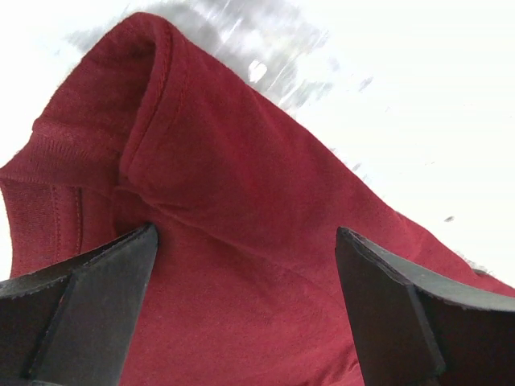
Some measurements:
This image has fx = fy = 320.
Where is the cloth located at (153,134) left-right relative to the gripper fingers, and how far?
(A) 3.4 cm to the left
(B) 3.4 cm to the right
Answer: A
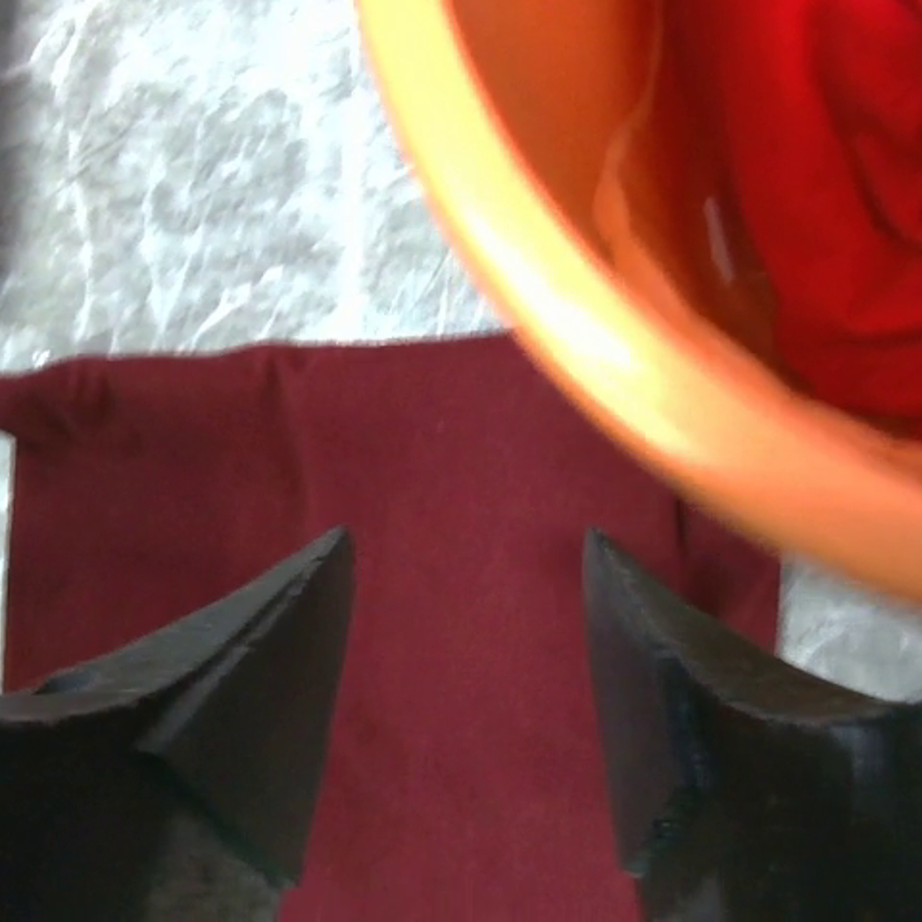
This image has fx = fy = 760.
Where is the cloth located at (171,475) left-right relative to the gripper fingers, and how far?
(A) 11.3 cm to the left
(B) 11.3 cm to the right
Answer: A
